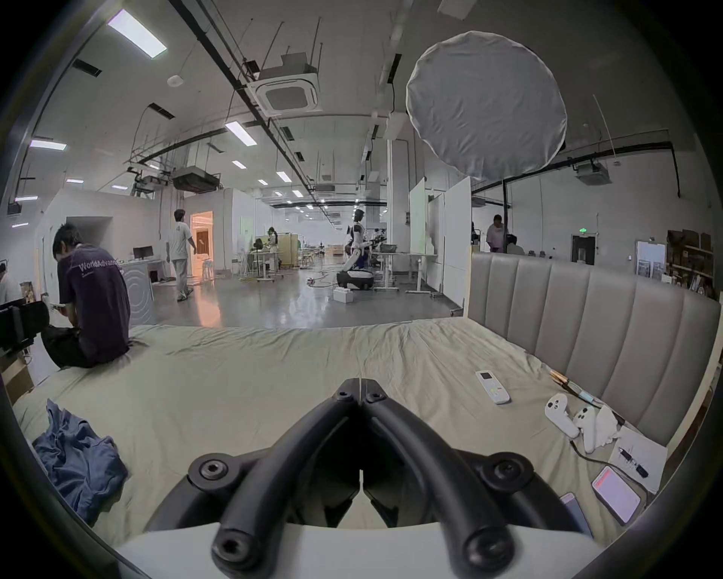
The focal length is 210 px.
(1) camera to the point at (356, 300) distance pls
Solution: around 349 cm
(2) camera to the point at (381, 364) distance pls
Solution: around 66 cm
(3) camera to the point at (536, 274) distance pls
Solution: around 60 cm
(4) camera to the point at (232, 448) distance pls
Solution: around 30 cm
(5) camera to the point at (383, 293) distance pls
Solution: around 393 cm
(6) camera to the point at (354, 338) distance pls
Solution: around 86 cm
